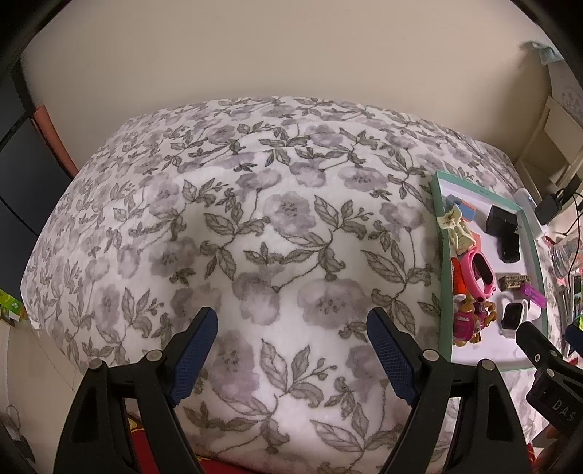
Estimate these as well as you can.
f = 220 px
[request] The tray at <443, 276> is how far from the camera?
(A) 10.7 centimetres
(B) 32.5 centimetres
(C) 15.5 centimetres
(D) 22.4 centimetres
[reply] (D)
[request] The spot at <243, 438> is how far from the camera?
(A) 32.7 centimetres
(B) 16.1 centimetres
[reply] (B)
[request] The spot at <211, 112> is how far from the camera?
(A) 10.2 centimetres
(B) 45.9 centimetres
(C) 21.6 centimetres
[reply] (B)
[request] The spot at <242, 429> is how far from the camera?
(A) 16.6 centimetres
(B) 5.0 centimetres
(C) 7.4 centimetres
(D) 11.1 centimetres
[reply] (A)
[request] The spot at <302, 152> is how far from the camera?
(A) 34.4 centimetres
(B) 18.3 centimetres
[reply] (A)
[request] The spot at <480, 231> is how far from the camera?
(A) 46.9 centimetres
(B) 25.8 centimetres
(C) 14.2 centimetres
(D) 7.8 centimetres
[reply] (B)
